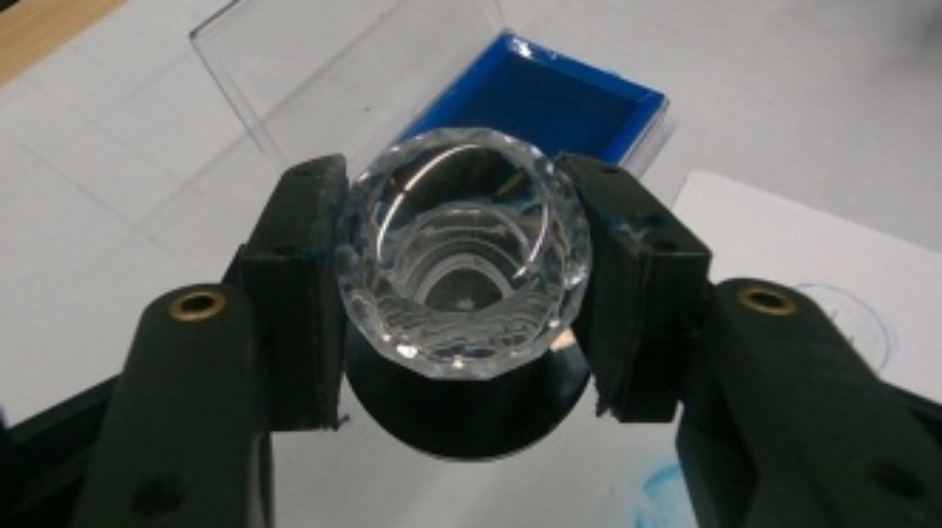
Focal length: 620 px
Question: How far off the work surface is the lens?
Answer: It's 0.211m up.

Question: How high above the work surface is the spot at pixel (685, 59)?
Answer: Its height is 0.000m.

